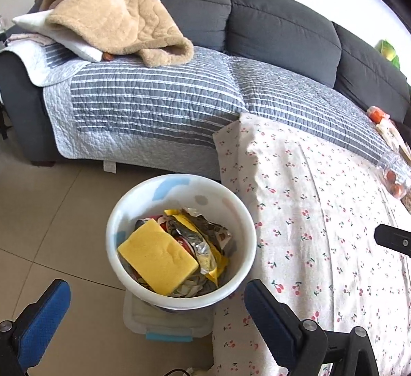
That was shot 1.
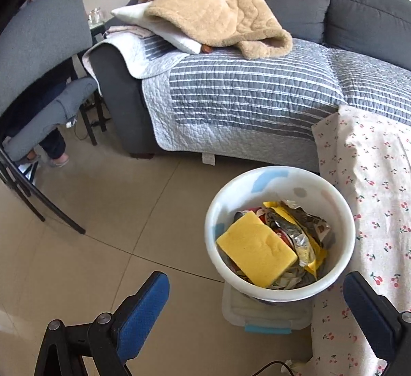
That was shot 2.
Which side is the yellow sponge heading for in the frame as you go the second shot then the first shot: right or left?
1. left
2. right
1
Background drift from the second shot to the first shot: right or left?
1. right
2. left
2
